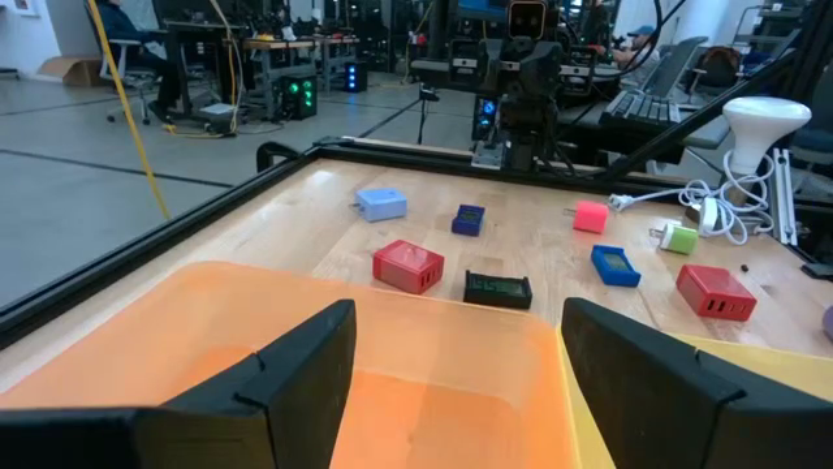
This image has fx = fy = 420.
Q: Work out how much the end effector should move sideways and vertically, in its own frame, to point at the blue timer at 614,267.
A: Right by 7.7 inches and down by 5.0 inches.
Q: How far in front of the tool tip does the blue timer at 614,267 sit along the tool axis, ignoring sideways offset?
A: 12.4 inches.
